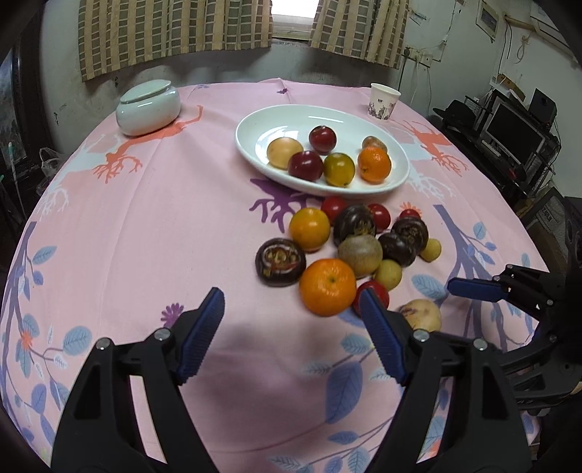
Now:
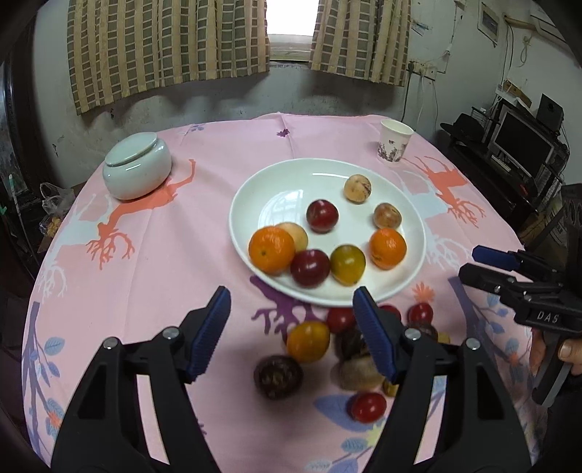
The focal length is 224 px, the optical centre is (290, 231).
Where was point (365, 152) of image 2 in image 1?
[356, 110]
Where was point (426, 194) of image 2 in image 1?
[411, 144]
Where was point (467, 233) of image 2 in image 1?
[450, 177]
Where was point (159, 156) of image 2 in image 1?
[171, 97]
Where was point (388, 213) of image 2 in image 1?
[374, 143]
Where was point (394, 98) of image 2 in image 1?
[389, 80]
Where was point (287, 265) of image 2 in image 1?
[285, 164]
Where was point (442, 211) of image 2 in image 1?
[427, 158]
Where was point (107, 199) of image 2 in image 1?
[116, 137]
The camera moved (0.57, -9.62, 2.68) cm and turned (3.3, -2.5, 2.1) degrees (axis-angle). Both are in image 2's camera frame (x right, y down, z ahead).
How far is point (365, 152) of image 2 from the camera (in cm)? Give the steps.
In image 1: (356, 110)
Lens distortion: too large to triangulate
Depth by eye ≈ 44.6 cm
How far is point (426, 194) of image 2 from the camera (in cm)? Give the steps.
In image 1: (411, 144)
Lens distortion: too large to triangulate
Depth by eye ≈ 36.2 cm
